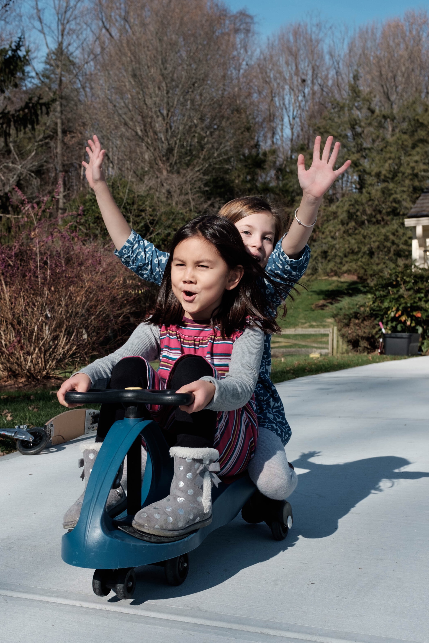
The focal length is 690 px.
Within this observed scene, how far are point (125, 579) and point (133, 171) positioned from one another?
65.1 feet

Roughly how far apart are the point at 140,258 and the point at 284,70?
30.5m

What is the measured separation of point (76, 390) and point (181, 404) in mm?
401

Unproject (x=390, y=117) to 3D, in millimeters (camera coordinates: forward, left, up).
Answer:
(22903, -5770, 6670)

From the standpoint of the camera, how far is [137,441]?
2085 millimetres

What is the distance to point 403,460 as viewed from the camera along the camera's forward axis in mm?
3790

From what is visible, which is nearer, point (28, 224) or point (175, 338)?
point (175, 338)

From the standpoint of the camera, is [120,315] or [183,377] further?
[120,315]

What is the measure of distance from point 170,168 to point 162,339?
19.6m

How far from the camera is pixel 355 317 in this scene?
12.7 meters

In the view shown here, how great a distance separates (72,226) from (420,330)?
245 inches

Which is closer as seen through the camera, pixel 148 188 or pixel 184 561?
pixel 184 561

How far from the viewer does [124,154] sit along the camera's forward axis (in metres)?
21.6

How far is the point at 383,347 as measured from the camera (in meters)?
11.8

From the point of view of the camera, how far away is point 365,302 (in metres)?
12.5

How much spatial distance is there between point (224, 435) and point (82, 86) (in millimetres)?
25235

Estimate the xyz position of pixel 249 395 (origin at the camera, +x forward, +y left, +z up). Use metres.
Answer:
(2.20, -0.11, -0.24)

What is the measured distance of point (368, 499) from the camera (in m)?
3.13

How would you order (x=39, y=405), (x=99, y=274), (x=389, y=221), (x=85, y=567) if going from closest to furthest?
1. (x=85, y=567)
2. (x=39, y=405)
3. (x=99, y=274)
4. (x=389, y=221)

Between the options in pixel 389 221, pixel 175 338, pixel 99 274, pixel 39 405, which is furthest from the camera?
pixel 389 221

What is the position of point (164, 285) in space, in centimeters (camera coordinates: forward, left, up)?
(258, 18, 13)

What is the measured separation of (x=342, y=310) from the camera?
1277cm

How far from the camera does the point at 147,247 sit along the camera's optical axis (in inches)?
113
